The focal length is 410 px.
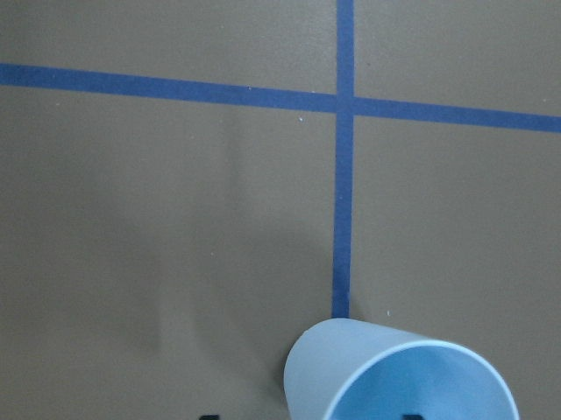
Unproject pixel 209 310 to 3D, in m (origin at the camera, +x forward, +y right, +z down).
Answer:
(0.202, -0.035, 0.049)

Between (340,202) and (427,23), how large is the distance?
0.116 meters

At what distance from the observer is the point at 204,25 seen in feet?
0.671

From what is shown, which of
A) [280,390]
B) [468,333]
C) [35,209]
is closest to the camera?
[35,209]

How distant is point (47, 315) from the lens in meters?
0.187

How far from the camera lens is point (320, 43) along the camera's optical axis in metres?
0.218

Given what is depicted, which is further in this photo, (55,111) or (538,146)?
(538,146)

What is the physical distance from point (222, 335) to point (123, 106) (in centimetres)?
12.2

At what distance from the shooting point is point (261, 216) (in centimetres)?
20.9

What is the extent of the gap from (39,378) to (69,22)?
167 millimetres

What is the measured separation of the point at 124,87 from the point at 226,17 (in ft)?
0.205

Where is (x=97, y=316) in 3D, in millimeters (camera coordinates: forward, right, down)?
(191, -86, 49)

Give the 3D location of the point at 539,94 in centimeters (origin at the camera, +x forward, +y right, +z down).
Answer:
(24.8, 15.8, -7.2)

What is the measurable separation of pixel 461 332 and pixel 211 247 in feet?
0.494

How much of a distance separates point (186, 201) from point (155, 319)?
0.194ft

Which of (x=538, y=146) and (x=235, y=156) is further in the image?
(x=538, y=146)

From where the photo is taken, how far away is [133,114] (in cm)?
19.7

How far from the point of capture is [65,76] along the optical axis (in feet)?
0.624

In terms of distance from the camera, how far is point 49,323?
187 millimetres

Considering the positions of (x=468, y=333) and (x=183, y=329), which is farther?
(x=468, y=333)

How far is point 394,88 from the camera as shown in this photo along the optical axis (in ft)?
0.743

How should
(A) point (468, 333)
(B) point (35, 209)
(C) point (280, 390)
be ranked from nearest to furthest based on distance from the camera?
(B) point (35, 209) → (C) point (280, 390) → (A) point (468, 333)

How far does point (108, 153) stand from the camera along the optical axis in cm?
19.4
